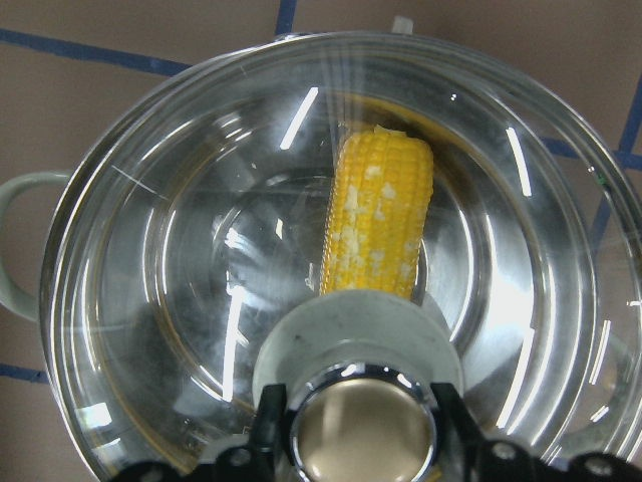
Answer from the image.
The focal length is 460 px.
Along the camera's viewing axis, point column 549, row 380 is 0.22 meters out.
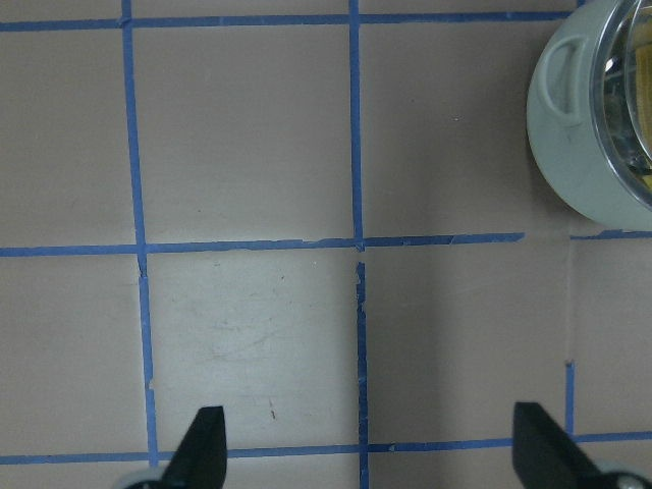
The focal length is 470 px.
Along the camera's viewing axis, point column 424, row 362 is 0.54 meters out.
